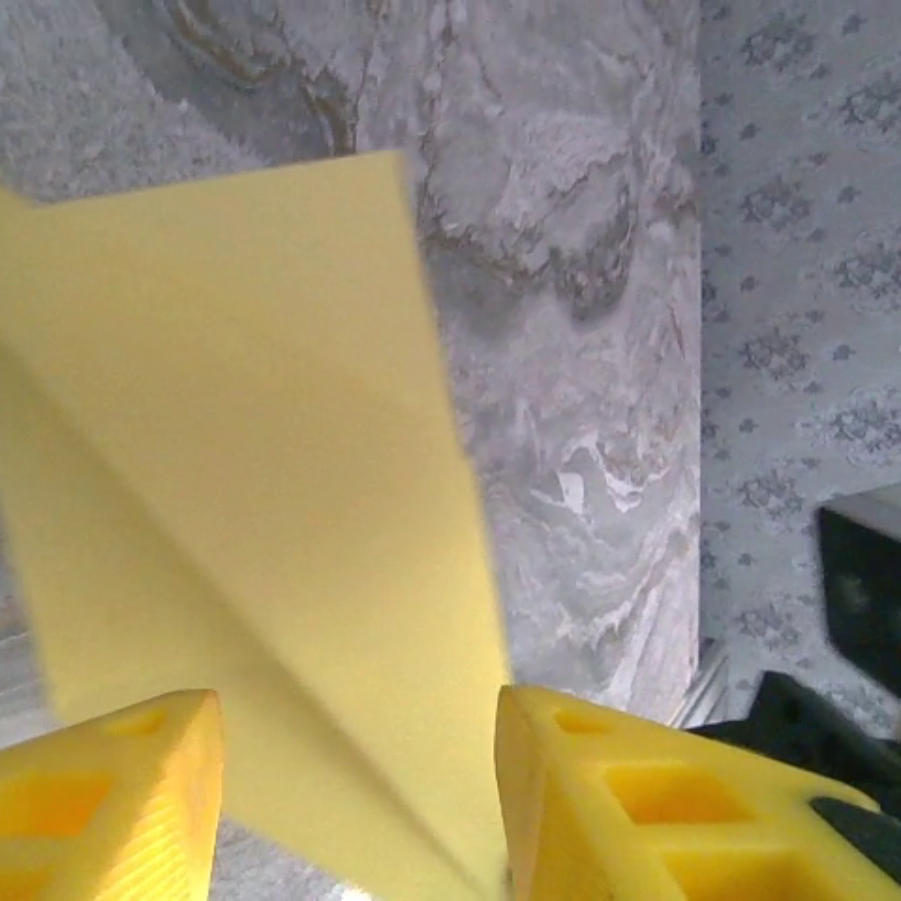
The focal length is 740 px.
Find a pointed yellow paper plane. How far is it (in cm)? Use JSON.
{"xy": [199, 365], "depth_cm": 12.5}
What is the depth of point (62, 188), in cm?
15.8
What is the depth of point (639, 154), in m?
0.418
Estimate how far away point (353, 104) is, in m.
0.229
